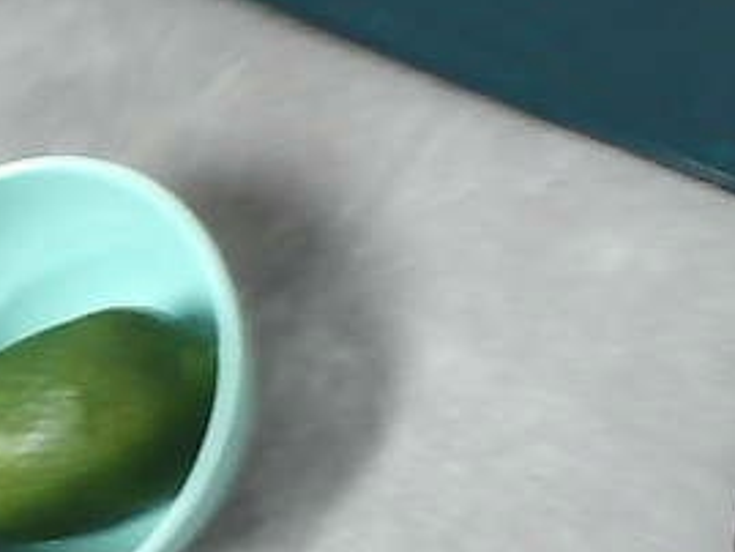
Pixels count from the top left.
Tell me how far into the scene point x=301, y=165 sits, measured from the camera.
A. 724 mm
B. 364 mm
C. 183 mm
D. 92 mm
B
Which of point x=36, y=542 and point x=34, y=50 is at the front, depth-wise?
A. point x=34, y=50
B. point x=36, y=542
B
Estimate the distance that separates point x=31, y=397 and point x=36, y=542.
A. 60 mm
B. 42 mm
B
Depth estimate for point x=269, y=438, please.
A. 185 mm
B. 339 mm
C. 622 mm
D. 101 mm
B
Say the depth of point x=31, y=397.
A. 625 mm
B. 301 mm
B
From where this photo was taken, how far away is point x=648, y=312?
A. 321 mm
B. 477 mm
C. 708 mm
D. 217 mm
A
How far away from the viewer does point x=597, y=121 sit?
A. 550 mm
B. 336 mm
B
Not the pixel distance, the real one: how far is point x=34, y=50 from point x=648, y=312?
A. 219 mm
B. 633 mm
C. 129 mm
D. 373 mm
A
